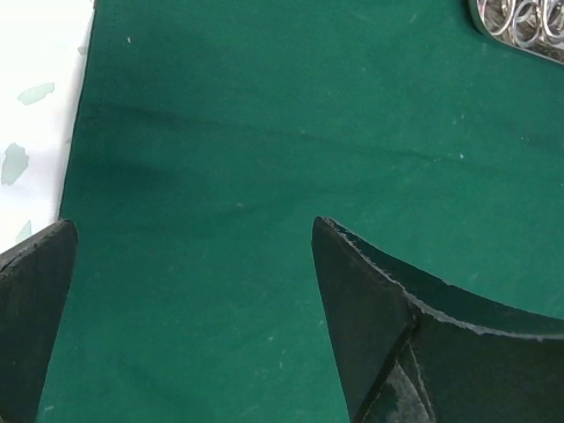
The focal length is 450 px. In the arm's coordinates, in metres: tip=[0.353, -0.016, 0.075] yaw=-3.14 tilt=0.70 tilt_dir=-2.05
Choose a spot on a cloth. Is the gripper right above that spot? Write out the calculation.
Cloth: at (294, 70)
Where the gripper would land: (151, 175)
Error right in the image ≈ 0.070 m
Error up in the image ≈ 0.046 m
Image right, in the arm's axes = (cos(yaw), sin(yaw)) = (cos(-3.14), sin(-3.14)) = (-1.000, -0.002)
Image up, in the arm's axes = (-sin(yaw), cos(yaw)) = (0.002, -1.000)
Move = error right × image right + error up × image up = 0.070 × (-1.000, -0.002) + 0.046 × (0.002, -1.000) = (-0.070, -0.046) m
Target = tip + move = (0.353, -0.016) + (-0.070, -0.046) = (0.283, -0.062) m
Length of the move = √((-0.070)² + (-0.046)²) = 0.084 m
Lined up (within 0.02 m)? 0.084 ≥ 0.02, so no
